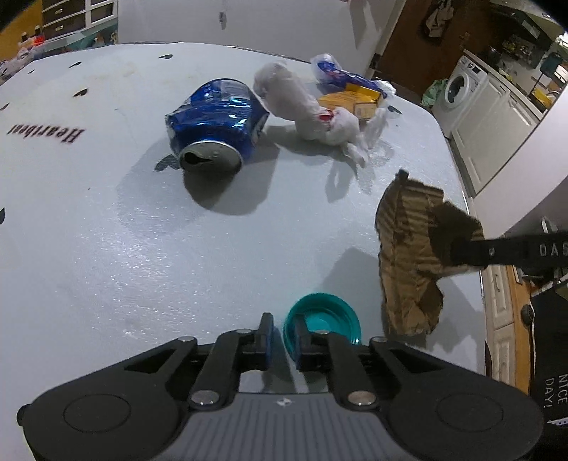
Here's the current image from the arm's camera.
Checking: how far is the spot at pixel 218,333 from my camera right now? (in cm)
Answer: 16.4 cm
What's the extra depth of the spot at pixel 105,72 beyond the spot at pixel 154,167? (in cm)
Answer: 9.0 cm
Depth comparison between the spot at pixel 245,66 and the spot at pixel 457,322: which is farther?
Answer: The spot at pixel 245,66
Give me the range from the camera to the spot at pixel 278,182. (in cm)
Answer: 23.4 cm
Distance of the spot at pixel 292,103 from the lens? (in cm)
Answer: 22.8 cm
